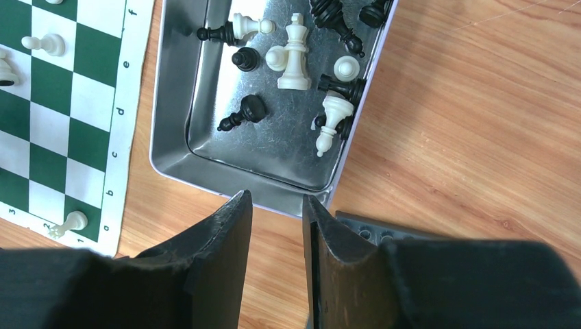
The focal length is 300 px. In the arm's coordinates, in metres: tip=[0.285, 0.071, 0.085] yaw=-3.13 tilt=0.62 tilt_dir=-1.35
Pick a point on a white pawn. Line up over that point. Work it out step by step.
White pawn: at (51, 42)
Spot straight below the gripper: (294, 162)
Error right in the image ≈ -0.182 m
Error up in the image ≈ 0.087 m
Image right, in the arm's axes = (cos(yaw), sin(yaw)) = (cos(-3.13), sin(-3.13)) = (-1.000, -0.012)
Image up, in the arm's axes = (-sin(yaw), cos(yaw)) = (0.012, -1.000)
Move = error right × image right + error up × image up = -0.182 × (-1.000, -0.012) + 0.087 × (0.012, -1.000) = (0.183, -0.085) m
New position = tip + move = (0.285, 0.071) + (0.183, -0.085) = (0.468, -0.014) m
Distance to move = √(0.183² + (-0.085)²) = 0.202 m
Already lined up (within 0.02 m)? 0.202 ≥ 0.02, so no
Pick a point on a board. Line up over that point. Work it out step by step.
Board: at (69, 106)
Spot straight below the gripper: (294, 162)
Error right in the image ≈ -0.186 m
Error up in the image ≈ 0.040 m
Image right, in the arm's axes = (cos(yaw), sin(yaw)) = (cos(-3.13), sin(-3.13)) = (-1.000, -0.012)
Image up, in the arm's axes = (-sin(yaw), cos(yaw)) = (0.012, -1.000)
Move = error right × image right + error up × image up = -0.186 × (-1.000, -0.012) + 0.040 × (0.012, -1.000) = (0.186, -0.038) m
New position = tip + move = (0.285, 0.071) + (0.186, -0.038) = (0.471, 0.033) m
Distance to move = √(0.186² + (-0.038)²) = 0.190 m
Already lined up (within 0.02 m)? 0.190 ≥ 0.02, so no
